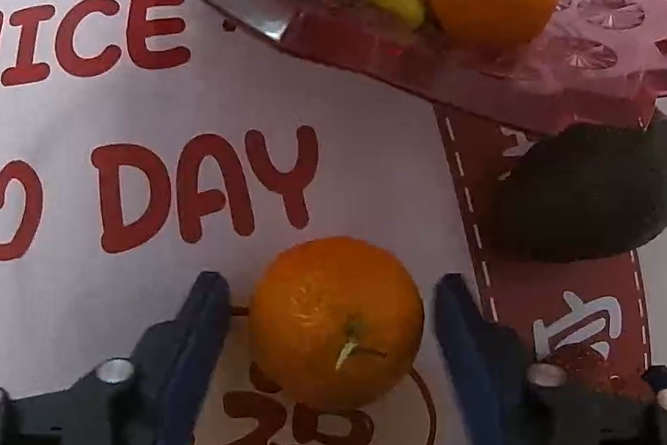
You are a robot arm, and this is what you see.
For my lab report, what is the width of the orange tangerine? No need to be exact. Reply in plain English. 4 cm wide.
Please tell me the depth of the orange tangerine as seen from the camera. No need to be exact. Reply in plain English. About 10 cm.
